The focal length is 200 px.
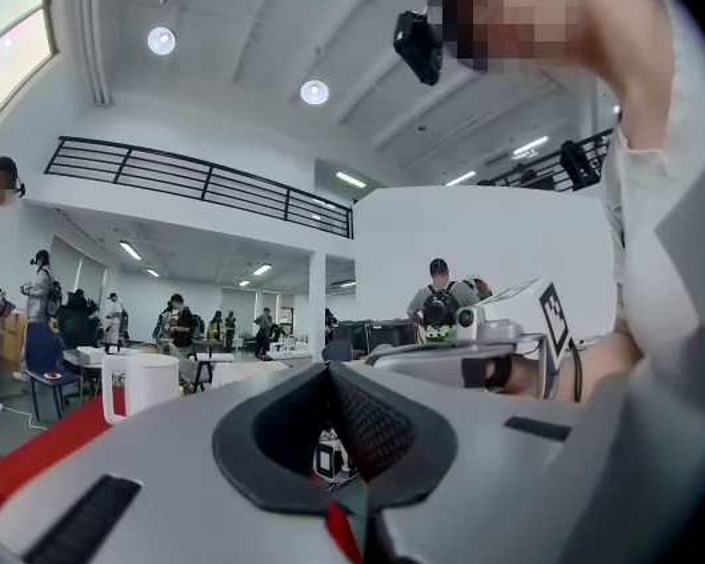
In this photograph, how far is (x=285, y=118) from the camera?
359.4 cm

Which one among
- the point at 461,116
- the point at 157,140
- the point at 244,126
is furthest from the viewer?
the point at 461,116

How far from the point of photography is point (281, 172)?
11.579 feet

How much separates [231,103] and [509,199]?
5200 mm

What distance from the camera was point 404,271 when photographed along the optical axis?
3.257m

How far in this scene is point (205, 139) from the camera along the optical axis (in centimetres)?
254.8

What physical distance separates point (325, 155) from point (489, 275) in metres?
4.175

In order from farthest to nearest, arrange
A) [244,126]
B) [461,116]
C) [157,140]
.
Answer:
[461,116]
[244,126]
[157,140]

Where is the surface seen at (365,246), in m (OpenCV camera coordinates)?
(0.270, -0.713, 3.955)

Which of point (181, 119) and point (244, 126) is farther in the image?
point (244, 126)

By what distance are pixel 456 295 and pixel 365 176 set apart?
453.6 centimetres

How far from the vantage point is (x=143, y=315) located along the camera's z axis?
416.9cm

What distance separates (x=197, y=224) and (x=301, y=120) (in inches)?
140.78

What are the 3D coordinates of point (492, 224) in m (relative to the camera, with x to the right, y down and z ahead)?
(1.802, -0.704, 2.286)

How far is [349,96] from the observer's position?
12.581 ft

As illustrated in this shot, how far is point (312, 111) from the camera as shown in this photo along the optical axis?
4.090 metres

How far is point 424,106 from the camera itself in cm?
385.8

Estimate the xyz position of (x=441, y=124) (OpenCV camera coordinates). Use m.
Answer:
(2.577, -4.258, 4.475)

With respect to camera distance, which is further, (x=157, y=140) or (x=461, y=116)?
(x=461, y=116)

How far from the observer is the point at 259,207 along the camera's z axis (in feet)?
10.552

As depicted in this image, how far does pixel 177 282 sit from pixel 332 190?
574.0 centimetres

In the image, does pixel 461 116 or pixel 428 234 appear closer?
pixel 428 234

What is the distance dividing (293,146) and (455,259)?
12.856ft
